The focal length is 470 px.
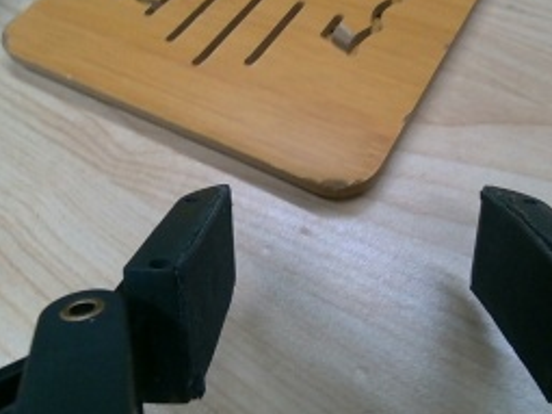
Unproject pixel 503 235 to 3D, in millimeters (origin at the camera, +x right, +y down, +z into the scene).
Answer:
(41, 5, 82)

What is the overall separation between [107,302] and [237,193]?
0.069 metres

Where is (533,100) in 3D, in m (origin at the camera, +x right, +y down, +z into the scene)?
(0.079, -0.032, 0.137)

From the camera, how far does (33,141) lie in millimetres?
152

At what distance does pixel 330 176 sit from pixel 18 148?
0.098m

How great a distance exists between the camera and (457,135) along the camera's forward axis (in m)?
0.134

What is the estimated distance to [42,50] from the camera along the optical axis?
163 millimetres

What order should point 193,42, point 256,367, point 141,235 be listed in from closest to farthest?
point 256,367 → point 141,235 → point 193,42

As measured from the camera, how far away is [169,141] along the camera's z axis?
14.6 cm

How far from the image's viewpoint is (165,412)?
0.346 ft

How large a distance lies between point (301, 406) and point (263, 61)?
3.96 inches

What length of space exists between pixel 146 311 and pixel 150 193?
0.232 feet

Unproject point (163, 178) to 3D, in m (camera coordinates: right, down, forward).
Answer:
(-0.032, -0.008, 0.139)

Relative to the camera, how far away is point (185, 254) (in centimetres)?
7.2

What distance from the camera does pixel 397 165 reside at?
0.429 feet

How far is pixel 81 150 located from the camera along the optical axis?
0.148m

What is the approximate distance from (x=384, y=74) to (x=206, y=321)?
0.315ft

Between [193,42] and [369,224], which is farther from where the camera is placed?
[193,42]

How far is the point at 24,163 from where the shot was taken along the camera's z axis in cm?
14.8

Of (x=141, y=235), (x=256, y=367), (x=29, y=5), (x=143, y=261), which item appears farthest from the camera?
(x=29, y=5)

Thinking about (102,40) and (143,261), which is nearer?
(143,261)

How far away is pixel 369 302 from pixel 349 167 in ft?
0.117

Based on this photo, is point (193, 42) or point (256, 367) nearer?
point (256, 367)
